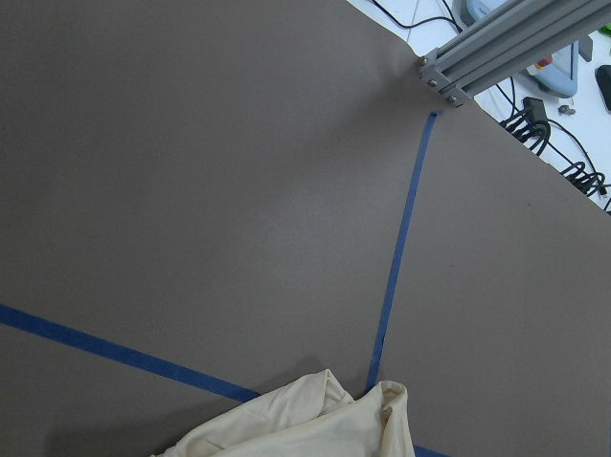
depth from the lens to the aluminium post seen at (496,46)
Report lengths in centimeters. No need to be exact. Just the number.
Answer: 44
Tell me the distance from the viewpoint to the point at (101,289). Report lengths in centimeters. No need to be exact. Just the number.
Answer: 30
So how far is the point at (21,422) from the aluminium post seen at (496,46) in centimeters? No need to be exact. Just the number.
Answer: 49
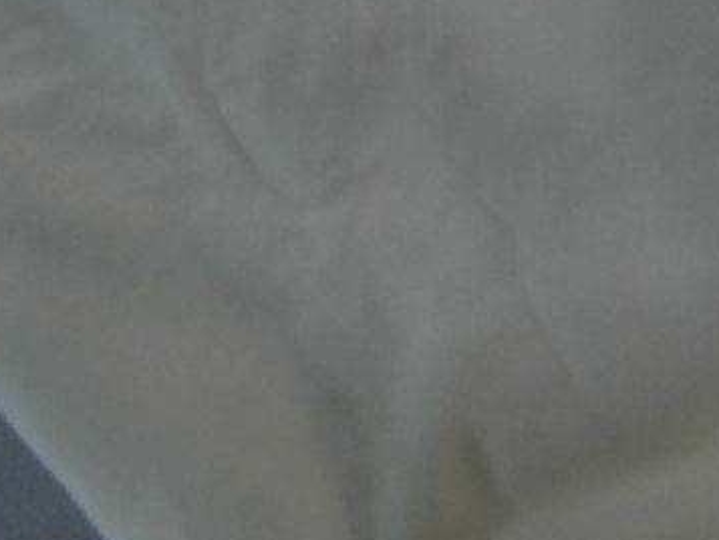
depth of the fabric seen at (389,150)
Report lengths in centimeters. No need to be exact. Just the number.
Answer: 16
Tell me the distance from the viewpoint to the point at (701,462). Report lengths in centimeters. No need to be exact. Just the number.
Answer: 16
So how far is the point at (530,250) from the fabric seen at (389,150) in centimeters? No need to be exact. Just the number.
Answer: 3
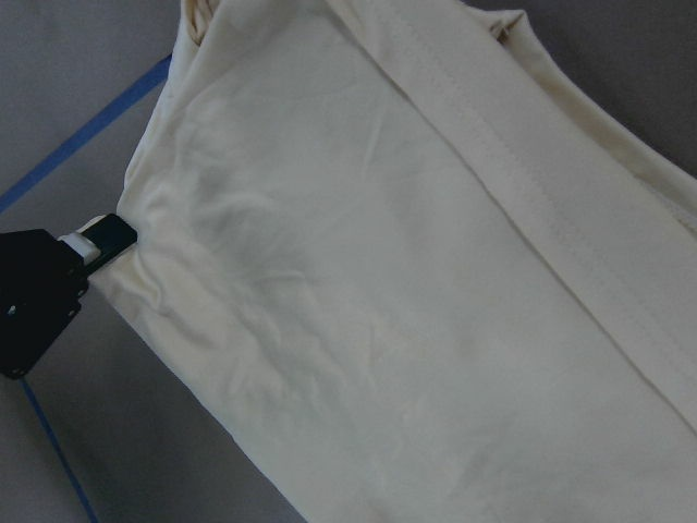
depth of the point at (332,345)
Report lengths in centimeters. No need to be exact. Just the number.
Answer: 28
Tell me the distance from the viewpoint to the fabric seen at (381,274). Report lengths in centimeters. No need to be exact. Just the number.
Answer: 26
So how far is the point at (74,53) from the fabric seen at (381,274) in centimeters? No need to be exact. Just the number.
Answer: 24
